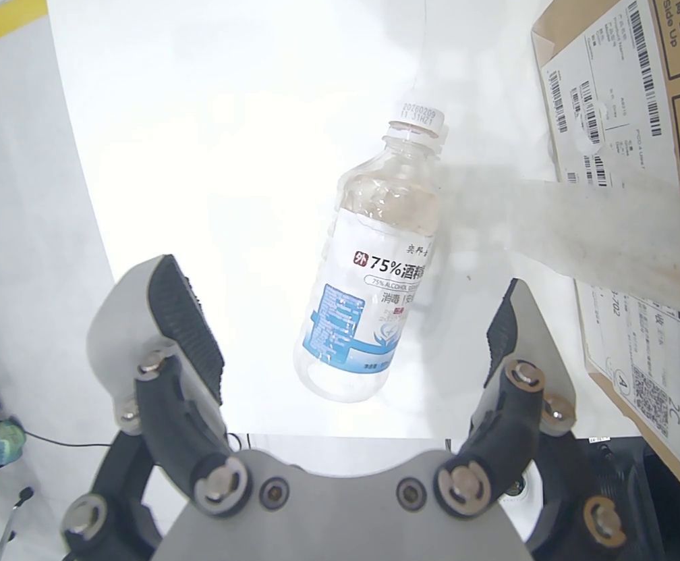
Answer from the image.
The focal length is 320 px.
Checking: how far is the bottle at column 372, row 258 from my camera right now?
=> I'd estimate 0.170 meters.
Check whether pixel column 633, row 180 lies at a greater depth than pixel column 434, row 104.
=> No.
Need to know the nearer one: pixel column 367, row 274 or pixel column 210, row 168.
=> Pixel column 367, row 274 is closer to the camera.
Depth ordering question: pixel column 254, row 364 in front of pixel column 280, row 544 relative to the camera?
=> No.
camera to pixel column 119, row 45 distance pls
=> Somewhere near 0.221 meters.
